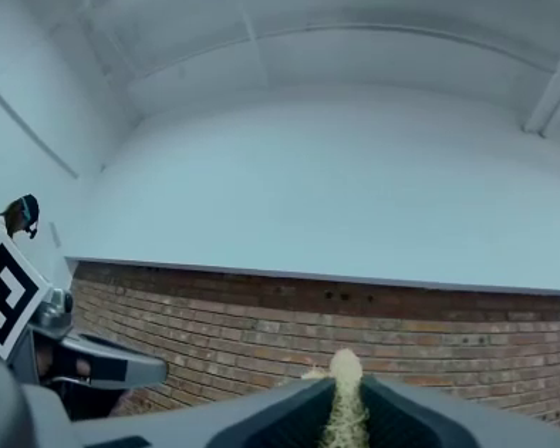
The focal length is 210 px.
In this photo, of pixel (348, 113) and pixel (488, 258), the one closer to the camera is pixel (488, 258).
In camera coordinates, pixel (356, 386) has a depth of 8.6 centimeters.
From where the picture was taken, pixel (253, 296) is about 103.0 centimeters away.
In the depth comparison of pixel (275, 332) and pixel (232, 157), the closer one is pixel (275, 332).
